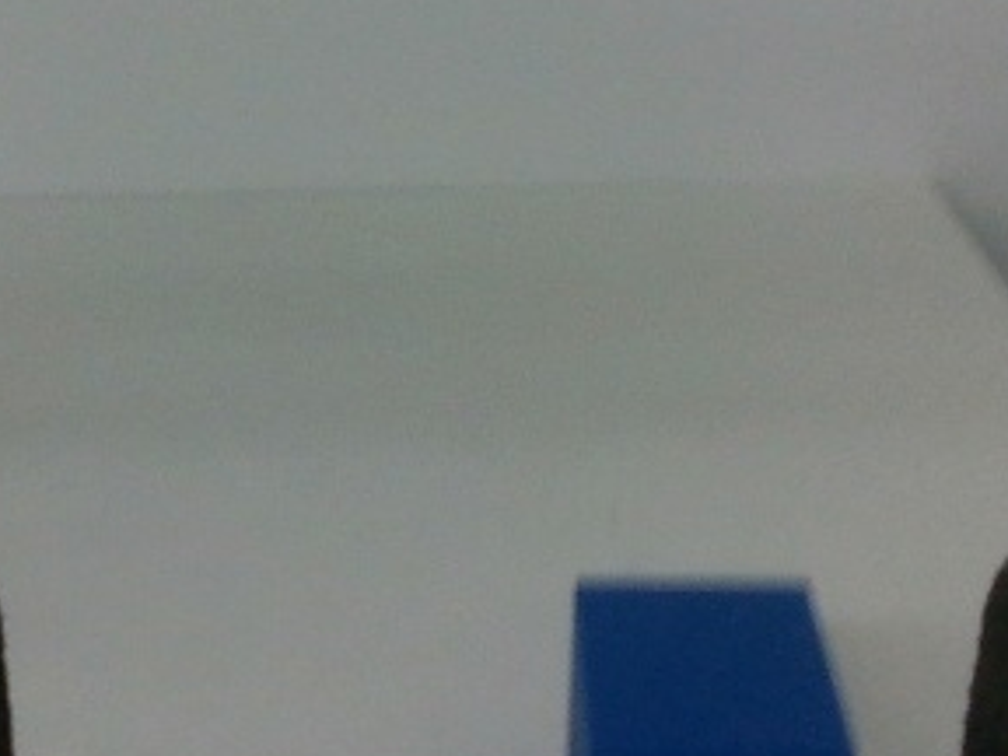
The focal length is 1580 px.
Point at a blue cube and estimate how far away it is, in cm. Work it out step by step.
Position in the image: (708, 729)
Endpoints: (572, 731), (848, 731)
Size in the image = 848 - 572 = 276 px
Actual size ≈ 5.1 cm
Depth = focal length · actual size / size in the image = 1580 · 5.1 / 276 = 29.2 cm
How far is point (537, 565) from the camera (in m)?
0.43
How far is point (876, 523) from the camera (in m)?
0.44
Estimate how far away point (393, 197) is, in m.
0.65
